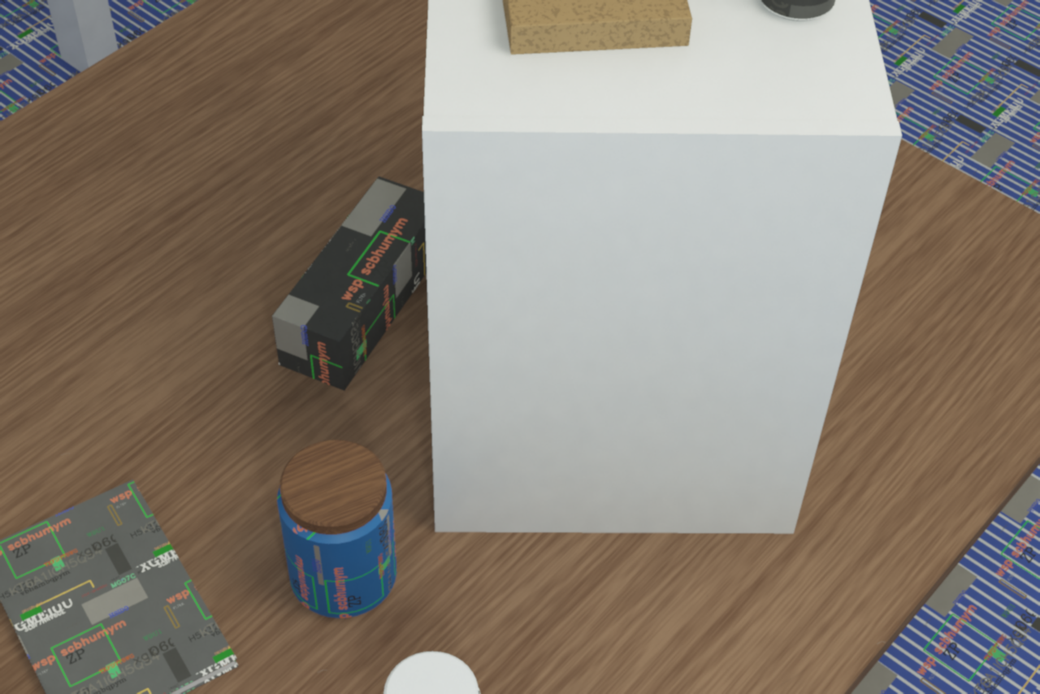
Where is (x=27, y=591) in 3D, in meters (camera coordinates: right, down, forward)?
(-0.398, 0.197, 1.310)

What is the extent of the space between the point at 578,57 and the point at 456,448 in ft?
1.16

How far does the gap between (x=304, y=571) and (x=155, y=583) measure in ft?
0.45

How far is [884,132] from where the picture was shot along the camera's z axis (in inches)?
40.61

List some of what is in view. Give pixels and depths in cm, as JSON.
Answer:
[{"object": "jar", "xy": [338, 528], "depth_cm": 121.6}]

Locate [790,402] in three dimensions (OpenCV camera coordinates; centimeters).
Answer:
(20.7, 4.3, 123.9)

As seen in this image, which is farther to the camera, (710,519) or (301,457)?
(710,519)

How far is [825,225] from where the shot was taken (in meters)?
1.09

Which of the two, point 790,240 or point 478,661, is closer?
point 790,240

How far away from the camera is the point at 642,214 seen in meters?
1.08

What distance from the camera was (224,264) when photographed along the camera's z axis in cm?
156.3

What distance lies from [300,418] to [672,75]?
21.23 inches

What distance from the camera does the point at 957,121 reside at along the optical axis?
9.015ft

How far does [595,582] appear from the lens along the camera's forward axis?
1342 mm

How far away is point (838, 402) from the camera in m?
1.47

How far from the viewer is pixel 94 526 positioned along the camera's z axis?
1352mm

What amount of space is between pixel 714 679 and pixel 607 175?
0.45 m

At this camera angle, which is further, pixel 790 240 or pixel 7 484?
pixel 7 484
